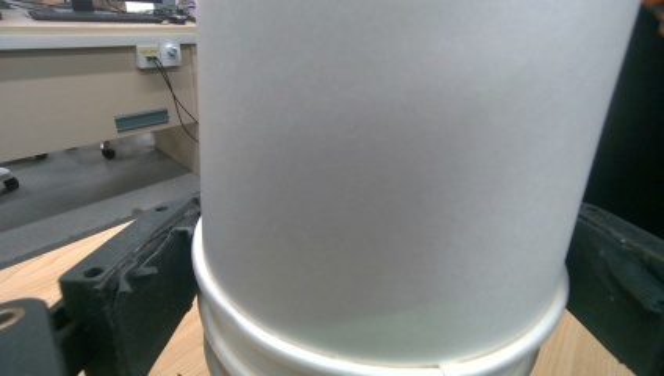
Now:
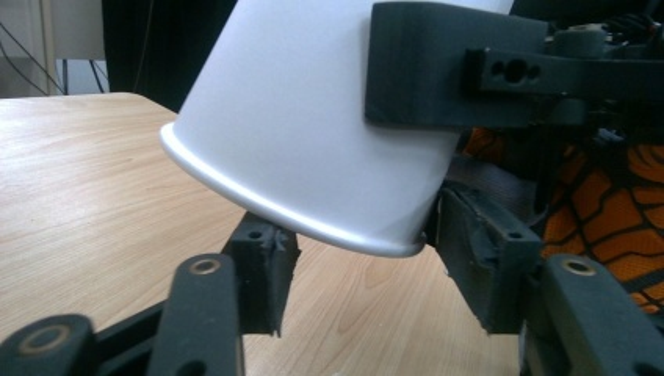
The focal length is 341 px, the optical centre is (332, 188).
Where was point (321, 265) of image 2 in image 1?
hidden
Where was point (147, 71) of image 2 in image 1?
hidden
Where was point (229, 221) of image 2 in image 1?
hidden
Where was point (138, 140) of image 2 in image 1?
hidden
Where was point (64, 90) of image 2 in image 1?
hidden
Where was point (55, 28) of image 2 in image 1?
hidden
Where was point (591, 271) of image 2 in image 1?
out of view
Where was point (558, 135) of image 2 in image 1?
out of view
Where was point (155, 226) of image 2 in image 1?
hidden
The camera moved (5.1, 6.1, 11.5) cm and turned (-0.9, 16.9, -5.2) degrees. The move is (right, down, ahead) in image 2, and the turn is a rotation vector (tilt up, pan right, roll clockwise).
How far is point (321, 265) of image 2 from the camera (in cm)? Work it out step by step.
In image 1: hidden, so can't triangulate
Depth: about 30.9 cm
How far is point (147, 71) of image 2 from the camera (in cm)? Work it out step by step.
In image 1: hidden, so can't triangulate
Depth: about 125.9 cm
